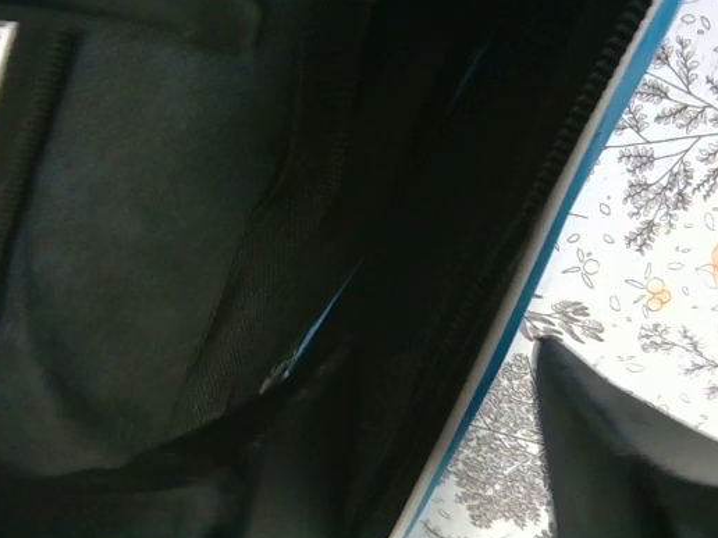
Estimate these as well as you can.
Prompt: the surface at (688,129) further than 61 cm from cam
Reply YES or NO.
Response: NO

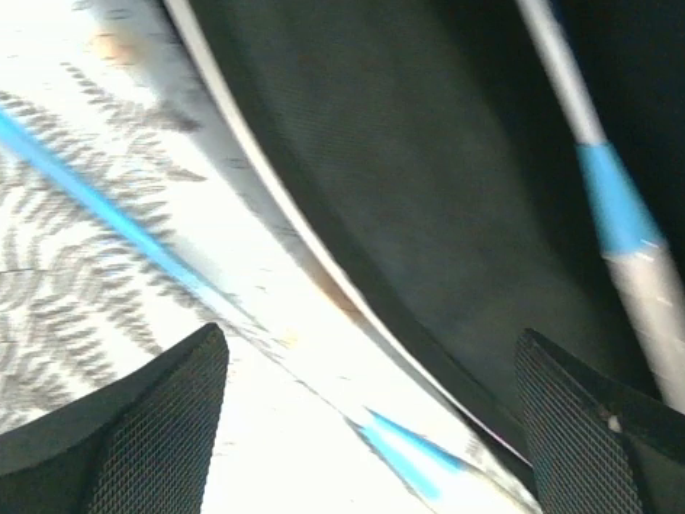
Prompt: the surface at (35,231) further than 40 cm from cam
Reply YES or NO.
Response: NO

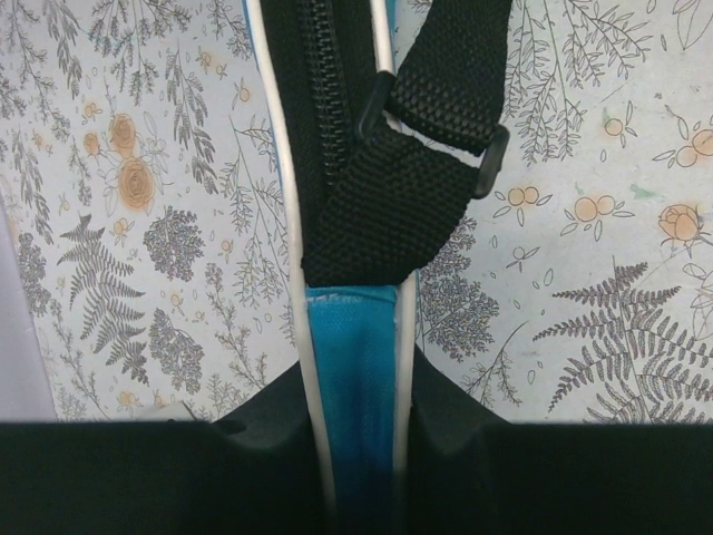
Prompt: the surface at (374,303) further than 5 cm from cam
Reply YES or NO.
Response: YES

